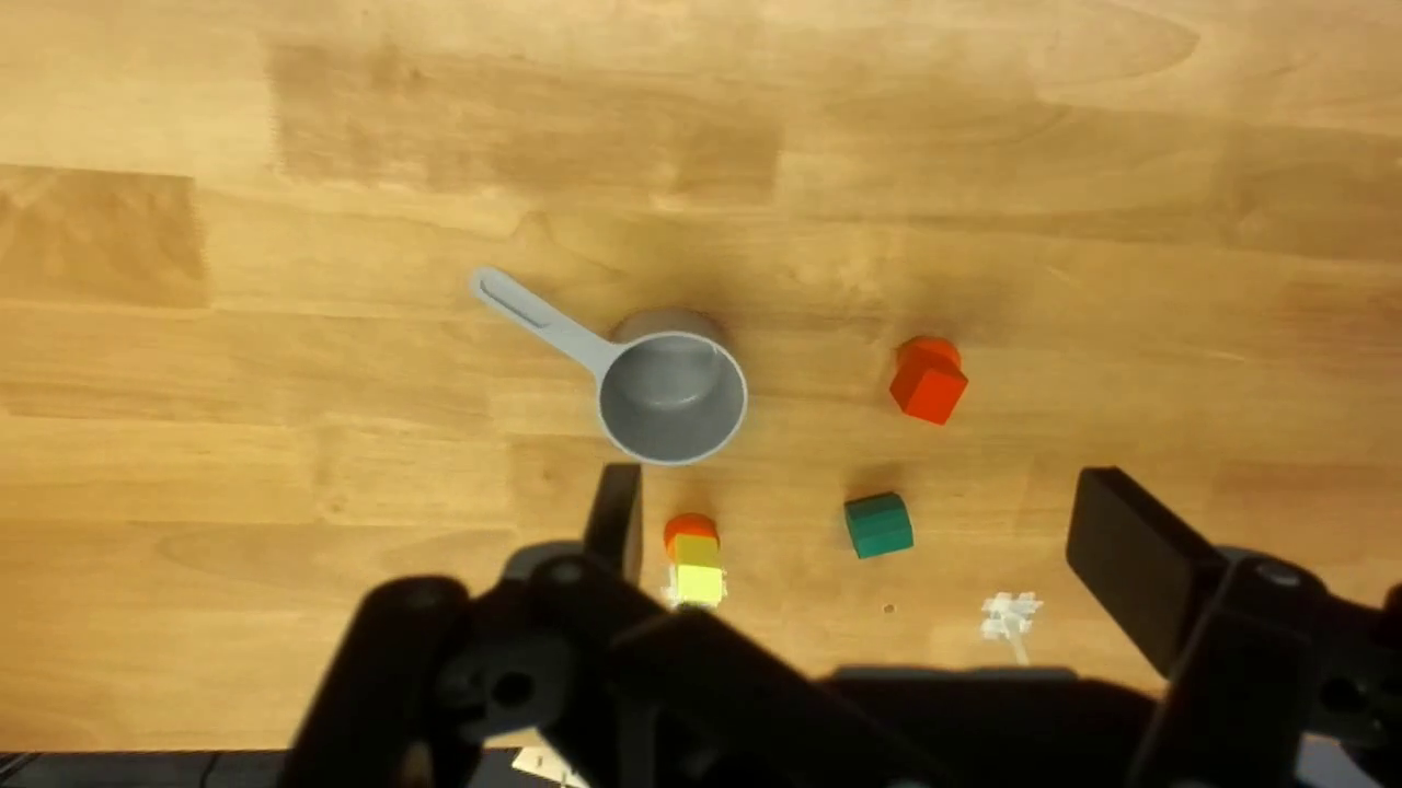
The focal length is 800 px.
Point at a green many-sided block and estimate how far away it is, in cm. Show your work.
Position in the image: (878, 525)
Edges: (848, 533), (909, 517)
Size in the image = √((909 - 848)² + (533 - 517)²) = 63 px
Actual size ≈ 4.3 cm
Depth = focal length × actual size / size in the image = 800 × 4.3 / 63 = 54.6 cm
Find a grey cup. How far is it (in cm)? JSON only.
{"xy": [671, 405], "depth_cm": 51.9}
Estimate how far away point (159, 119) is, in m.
0.419
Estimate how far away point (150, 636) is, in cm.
57.3
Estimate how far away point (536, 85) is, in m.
0.427
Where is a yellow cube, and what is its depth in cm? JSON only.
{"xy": [697, 577], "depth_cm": 52.0}
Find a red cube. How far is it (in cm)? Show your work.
Position in the image: (930, 392)
Edges: (894, 373), (966, 386)
Size in the image = √((966 - 894)² + (386 - 373)²) = 73 px
Actual size ≈ 4.5 cm
Depth = focal length × actual size / size in the image = 800 × 4.5 / 73 = 49.3 cm
